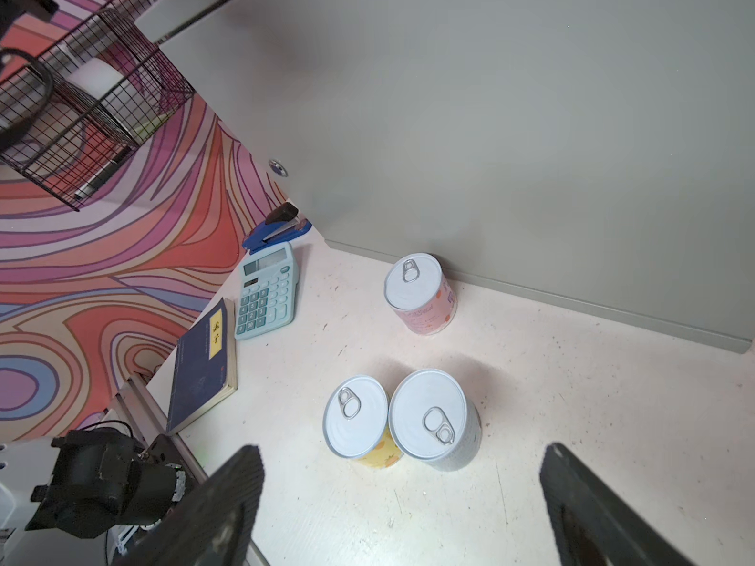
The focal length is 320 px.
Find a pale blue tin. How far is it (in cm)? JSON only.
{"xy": [429, 419], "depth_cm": 28.6}
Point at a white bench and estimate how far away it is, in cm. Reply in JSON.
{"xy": [631, 415], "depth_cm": 27.6}
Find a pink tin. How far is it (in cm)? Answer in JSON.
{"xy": [418, 291], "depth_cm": 36.7}
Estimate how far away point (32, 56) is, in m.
0.450
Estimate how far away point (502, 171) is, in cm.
24.2
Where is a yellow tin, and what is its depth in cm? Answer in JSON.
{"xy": [356, 415], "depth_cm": 31.9}
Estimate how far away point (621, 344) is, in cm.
30.6
